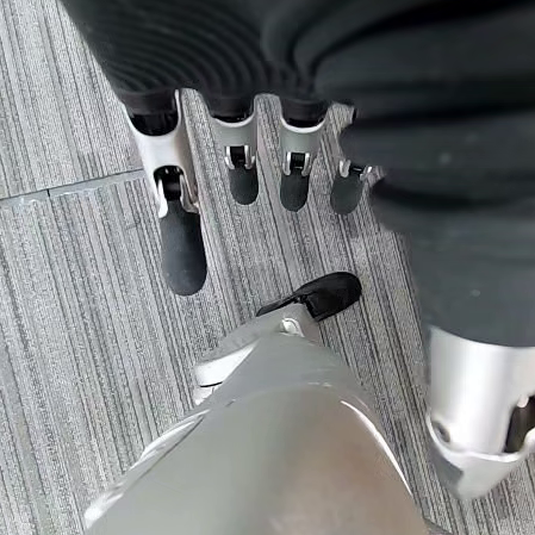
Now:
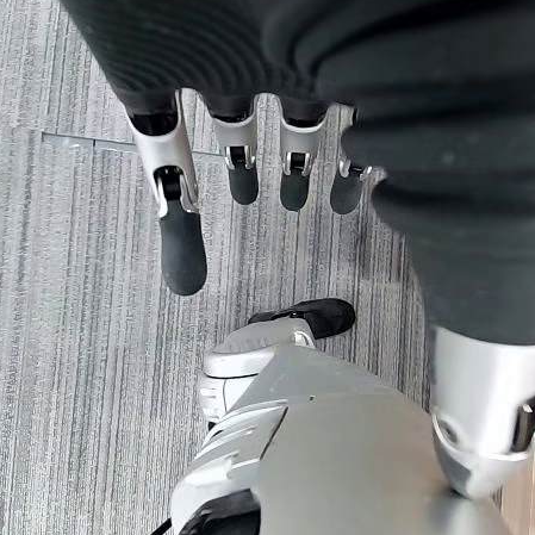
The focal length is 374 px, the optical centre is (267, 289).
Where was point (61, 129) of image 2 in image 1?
[12, 190]
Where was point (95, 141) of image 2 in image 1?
[49, 190]
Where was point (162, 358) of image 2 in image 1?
[182, 376]
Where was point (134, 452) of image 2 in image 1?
hidden
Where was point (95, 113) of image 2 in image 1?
[40, 163]
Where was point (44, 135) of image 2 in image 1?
out of view
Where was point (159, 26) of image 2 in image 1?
on the gripper
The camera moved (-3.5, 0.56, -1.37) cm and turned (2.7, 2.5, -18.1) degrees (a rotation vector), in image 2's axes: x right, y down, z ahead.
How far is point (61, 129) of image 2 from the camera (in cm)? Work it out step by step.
Same point in image 1: (12, 190)
Lens distortion: small
Without the rotation = (12, 190) rotated by (-2.7, -2.5, 18.1) degrees = (34, 128)
Shift in x = 34 - 61 = -27 px
Pixels from centre = 34 - 267 = -233 px
Depth = (focal length × move right - pixels from centre × move ahead) / shift = (374 × (-3.5) - (-233) × (-1.37)) / (-27) = (-1309 - 319.21) / (-27) = -1628.21 / (-27) = 60.3 cm
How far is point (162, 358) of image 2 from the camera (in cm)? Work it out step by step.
Same point in image 1: (182, 376)
Lens distortion: small
Without the rotation = (182, 376) rotated by (-2.7, -2.5, 18.1) degrees = (138, 362)
Shift in x = 138 - 162 = -24 px
Pixels from centre = 138 - 267 = -129 px
Depth = (focal length × move right - pixels from centre × move ahead) / shift = (374 × (-3.5) - (-129) × (-1.37)) / (-24) = (-1309 - 176.73) / (-24) = -1485.73 / (-24) = 61.9 cm
